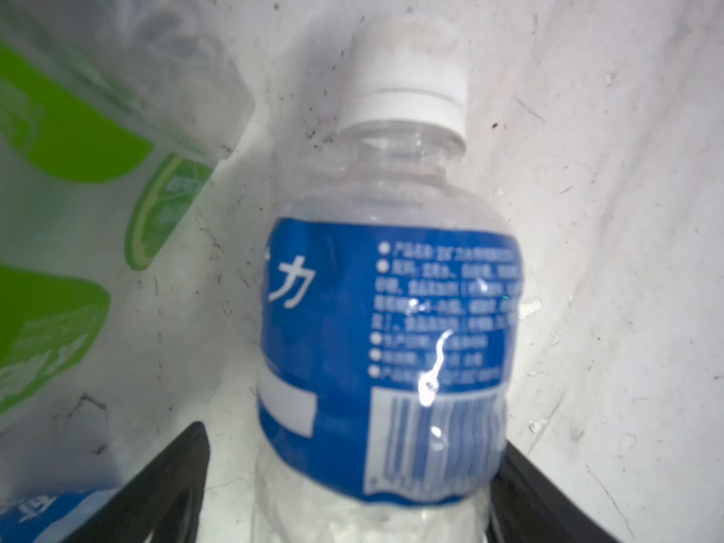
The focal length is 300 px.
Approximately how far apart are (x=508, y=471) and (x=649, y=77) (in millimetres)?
136

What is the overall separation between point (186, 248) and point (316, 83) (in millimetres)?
70

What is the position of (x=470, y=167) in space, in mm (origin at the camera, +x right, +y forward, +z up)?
(39, 113, 35)

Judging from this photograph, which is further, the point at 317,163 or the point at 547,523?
the point at 317,163

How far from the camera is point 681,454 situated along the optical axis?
142 millimetres

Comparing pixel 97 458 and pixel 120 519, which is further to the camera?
pixel 97 458

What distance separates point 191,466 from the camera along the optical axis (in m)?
0.080

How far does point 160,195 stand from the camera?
0.068 m

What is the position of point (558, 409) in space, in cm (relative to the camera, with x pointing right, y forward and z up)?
(8.0, 13.2, -5.3)

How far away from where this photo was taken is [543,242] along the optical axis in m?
0.121

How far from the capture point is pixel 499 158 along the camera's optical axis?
114 mm

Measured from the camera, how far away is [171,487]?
71 millimetres

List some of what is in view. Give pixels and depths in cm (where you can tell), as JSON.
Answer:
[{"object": "green-label bottle", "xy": [58, 141], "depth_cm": 4.7}, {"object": "blue-label plastic bottle", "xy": [386, 329]}]

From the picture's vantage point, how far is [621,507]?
14.3 cm

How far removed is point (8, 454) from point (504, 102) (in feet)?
0.724

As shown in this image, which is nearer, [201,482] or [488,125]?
[201,482]

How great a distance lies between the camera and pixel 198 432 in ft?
0.281

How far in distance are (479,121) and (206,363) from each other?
13.0 cm
